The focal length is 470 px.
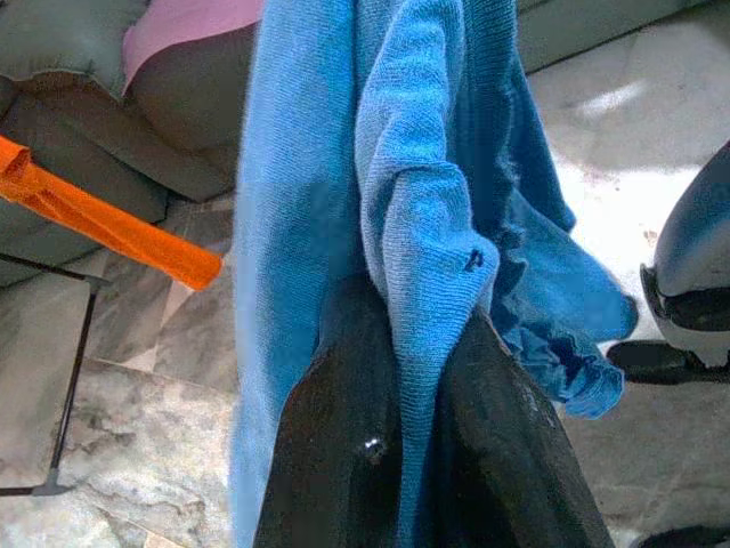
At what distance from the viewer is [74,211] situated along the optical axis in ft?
2.61

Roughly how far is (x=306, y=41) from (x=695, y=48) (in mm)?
1163

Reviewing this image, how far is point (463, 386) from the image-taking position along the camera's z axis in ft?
0.20

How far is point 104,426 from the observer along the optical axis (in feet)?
3.54

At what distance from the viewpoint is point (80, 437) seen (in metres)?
1.09

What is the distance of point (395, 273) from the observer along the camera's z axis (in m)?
0.07

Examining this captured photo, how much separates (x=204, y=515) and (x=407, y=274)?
1.00 m

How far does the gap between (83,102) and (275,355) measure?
40.36 inches

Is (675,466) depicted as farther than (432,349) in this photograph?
Yes

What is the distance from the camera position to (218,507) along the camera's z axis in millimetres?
879

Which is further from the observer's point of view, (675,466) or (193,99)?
(193,99)

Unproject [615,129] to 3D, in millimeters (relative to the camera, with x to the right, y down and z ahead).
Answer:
(498, -287, 931)

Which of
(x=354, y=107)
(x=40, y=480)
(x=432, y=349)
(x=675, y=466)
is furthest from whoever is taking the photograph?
(x=40, y=480)

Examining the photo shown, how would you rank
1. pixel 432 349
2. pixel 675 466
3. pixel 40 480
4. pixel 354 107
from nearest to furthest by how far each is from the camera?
pixel 432 349 < pixel 354 107 < pixel 675 466 < pixel 40 480

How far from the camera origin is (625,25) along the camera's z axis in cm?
97.6

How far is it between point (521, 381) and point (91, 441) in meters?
1.27

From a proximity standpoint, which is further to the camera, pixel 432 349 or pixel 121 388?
pixel 121 388

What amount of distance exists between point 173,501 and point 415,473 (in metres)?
1.04

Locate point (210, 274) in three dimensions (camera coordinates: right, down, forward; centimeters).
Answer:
(-34.6, 0.6, 101.3)

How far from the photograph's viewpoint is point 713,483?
1.999ft

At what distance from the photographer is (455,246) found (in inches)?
2.66

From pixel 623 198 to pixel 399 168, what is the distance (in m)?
0.93

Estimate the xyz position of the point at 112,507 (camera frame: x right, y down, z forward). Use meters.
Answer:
(-0.542, 0.498, 0.973)
